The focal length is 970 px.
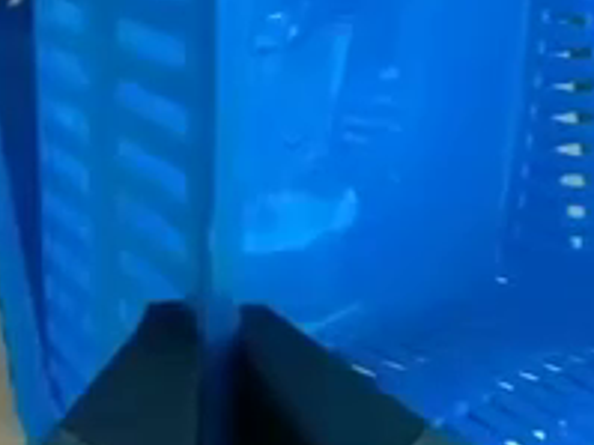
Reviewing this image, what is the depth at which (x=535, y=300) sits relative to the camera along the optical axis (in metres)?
0.238

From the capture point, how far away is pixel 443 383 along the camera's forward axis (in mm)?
207

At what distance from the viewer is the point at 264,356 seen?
92 mm

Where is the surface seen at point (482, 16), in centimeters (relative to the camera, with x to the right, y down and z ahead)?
(3.9, -4.5, 21.6)

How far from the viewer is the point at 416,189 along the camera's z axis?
8.60 inches

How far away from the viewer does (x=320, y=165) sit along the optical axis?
0.200 m

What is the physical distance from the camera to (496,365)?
216 mm

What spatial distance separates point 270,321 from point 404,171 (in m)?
0.119

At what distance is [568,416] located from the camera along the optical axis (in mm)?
201

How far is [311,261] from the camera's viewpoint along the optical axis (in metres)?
0.205

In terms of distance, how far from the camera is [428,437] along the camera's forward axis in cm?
7.6

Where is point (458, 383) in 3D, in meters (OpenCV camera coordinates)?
(0.032, 0.033, 0.208)

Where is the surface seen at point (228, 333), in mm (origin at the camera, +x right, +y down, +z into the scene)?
(-7, 11, 97)

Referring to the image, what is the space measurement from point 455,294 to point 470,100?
0.148ft
